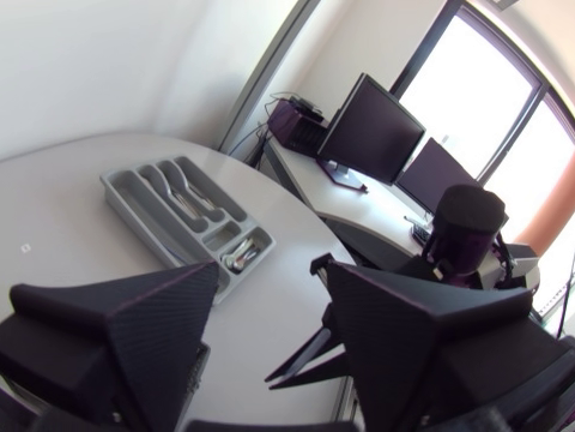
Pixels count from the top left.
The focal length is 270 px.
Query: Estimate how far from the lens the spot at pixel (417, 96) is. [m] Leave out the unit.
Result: 2.02
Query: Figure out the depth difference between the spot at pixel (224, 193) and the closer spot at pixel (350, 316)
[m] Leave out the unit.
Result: 0.61
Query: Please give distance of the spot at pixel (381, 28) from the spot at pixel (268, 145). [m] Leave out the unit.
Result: 1.43
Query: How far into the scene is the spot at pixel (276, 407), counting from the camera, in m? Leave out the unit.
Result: 0.38
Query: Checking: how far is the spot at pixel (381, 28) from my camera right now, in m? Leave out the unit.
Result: 1.70
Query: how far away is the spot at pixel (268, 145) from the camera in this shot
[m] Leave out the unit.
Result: 1.43
